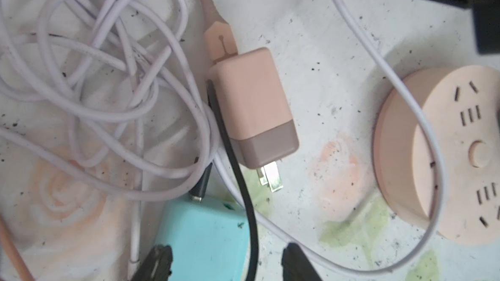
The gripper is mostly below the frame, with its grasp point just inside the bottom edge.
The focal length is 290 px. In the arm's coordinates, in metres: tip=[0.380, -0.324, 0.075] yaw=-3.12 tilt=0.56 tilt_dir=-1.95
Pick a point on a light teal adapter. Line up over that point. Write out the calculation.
Light teal adapter: pixel (204, 247)
Going straight down, the gripper lands at: (206, 228)
Offset right in the image ≈ -0.001 m
Offset up in the image ≈ -0.008 m
Image right, in the arm's axes = (cos(yaw), sin(yaw)) = (cos(-3.12), sin(-3.12)) = (-1.000, -0.022)
Image up, in the arm's axes = (-sin(yaw), cos(yaw)) = (0.022, -1.000)
Move = offset right * image right + offset up * image up = -0.001 * (-1.000, -0.022) + (-0.008) * (0.022, -1.000) = (0.001, 0.008) m
Target = tip + move = (0.380, -0.324) + (0.001, 0.008) = (0.381, -0.316) m
Distance to move = sqrt(0.001^2 + 0.008^2) = 0.008 m
Lined up already (within 0.02 m)? 0.008 < 0.02, so yes
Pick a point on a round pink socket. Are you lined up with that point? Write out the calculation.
Round pink socket: pixel (456, 198)
Going straight down, the gripper lands at: (206, 228)
Offset right in the image ≈ 0.147 m
Offset up in the image ≈ 0.001 m
Image right, in the arm's axes = (cos(yaw), sin(yaw)) = (cos(-3.12), sin(-3.12)) = (-1.000, -0.022)
Image up, in the arm's axes = (-sin(yaw), cos(yaw)) = (0.022, -1.000)
Move = offset right * image right + offset up * image up = 0.147 * (-1.000, -0.022) + 0.001 * (0.022, -1.000) = (-0.147, -0.004) m
Target = tip + move = (0.380, -0.324) + (-0.147, -0.004) = (0.233, -0.328) m
Distance to move = sqrt((-0.147)^2 + (-0.004)^2) = 0.147 m
Lined up (within 0.02 m)? 0.147 >= 0.02, so no
